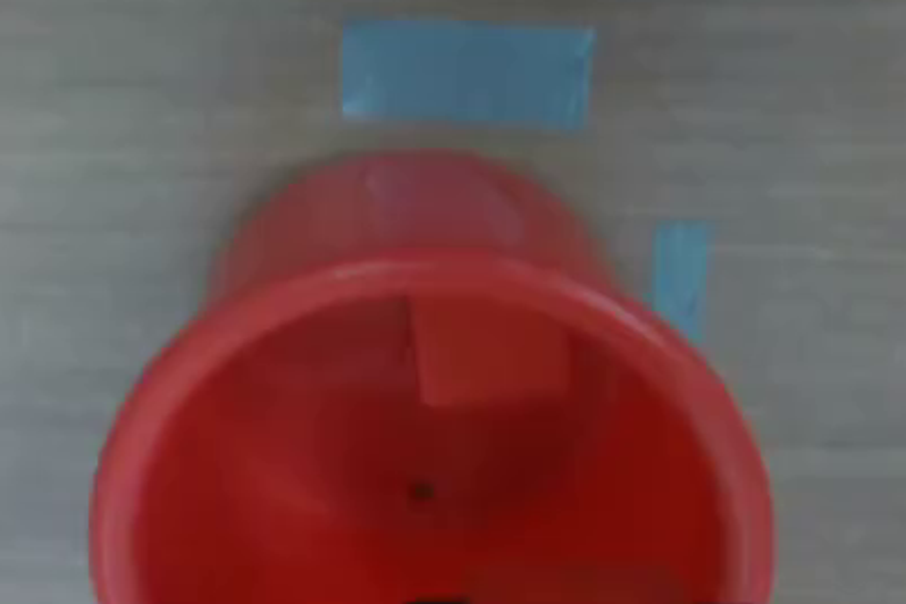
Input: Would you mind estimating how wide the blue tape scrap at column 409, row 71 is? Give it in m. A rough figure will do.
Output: 0.02 m
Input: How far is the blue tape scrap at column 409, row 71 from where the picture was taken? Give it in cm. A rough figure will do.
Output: 25 cm
